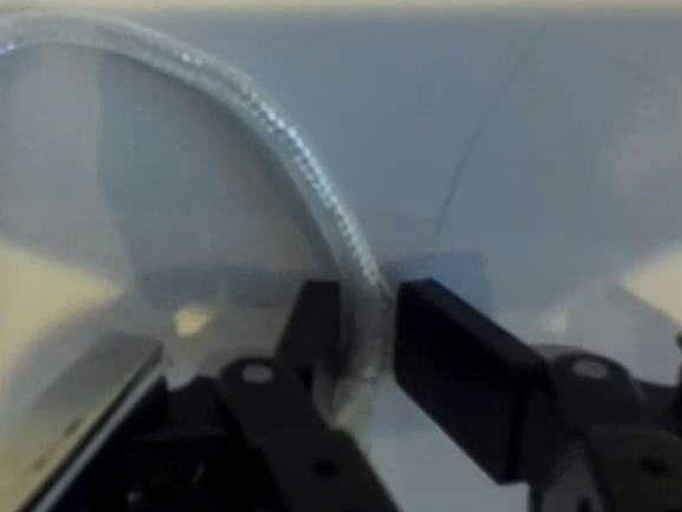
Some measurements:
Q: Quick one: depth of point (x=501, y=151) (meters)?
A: 0.173 m.
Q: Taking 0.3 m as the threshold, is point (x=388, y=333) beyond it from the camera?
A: No.
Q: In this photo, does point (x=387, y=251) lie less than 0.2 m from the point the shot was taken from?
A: Yes.
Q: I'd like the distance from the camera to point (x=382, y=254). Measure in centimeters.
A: 17.2 cm.
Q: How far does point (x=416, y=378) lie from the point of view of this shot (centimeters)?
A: 14.2 cm.
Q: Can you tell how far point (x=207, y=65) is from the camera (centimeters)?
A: 16.4 cm.
